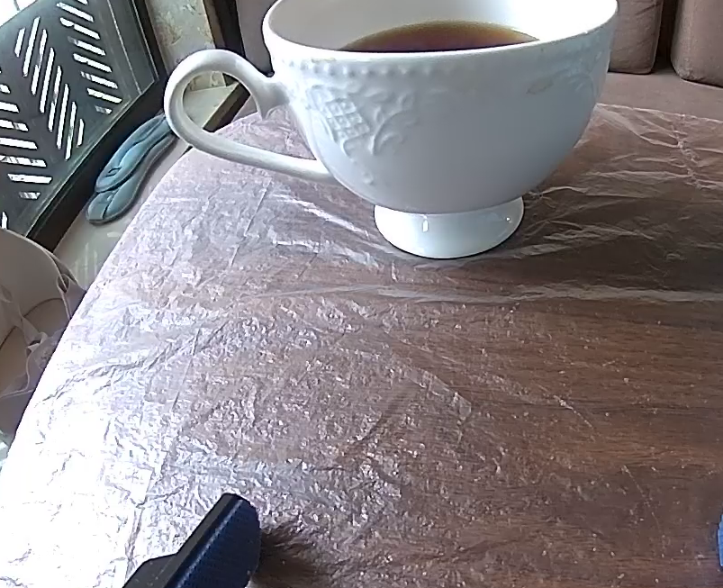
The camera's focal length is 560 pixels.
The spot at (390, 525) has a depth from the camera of 10 cm.
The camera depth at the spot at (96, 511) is 12 cm.
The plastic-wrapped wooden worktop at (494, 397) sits 12 cm from the camera.
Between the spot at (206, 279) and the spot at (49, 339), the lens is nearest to the spot at (206, 279).
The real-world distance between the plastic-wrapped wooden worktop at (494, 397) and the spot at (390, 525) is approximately 4 cm.
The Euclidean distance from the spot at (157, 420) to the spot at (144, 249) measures 7 cm.
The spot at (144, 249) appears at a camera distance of 18 cm.
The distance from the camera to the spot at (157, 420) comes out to 13 cm.
